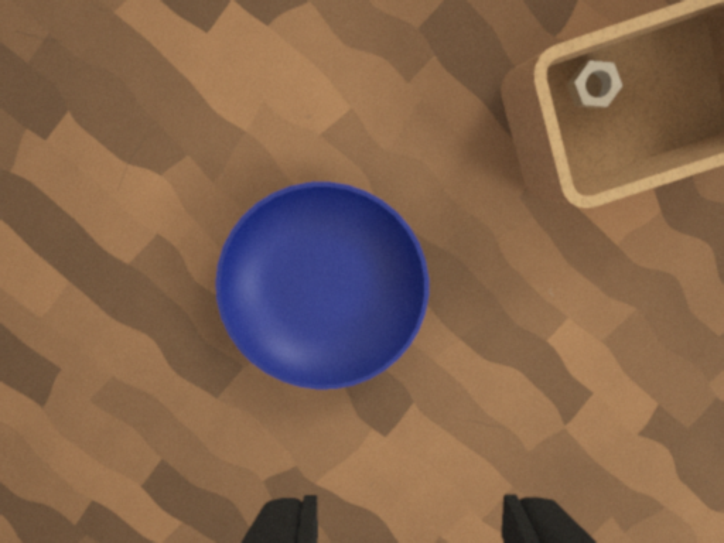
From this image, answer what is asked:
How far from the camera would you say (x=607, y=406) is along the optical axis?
1.311ft

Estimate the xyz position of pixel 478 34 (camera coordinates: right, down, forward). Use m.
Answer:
(0.073, -0.148, 0.349)

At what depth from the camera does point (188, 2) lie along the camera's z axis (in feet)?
1.12

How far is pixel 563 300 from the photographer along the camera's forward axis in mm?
384

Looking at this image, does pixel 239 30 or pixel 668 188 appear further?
pixel 668 188

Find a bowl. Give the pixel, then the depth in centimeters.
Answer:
[321,284], 37.4 centimeters

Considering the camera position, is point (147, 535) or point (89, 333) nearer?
point (89, 333)

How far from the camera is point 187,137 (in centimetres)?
35.8

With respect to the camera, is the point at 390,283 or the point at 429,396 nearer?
the point at 390,283

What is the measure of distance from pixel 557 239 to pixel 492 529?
0.22 m

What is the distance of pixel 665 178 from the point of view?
302mm

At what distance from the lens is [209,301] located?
1.245ft

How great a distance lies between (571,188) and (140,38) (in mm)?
273

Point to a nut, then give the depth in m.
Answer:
[607, 81], 0.345 m

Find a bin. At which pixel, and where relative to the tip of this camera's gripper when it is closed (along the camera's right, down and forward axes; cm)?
(641, 118), offset (17.0, -14.2, 25.9)

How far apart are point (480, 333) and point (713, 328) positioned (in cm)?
16.3

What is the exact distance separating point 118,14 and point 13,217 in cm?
14.7

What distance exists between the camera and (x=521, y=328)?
387mm

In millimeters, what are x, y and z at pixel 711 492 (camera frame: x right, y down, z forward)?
(260, 164, 415)

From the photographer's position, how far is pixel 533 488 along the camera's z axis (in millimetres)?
411
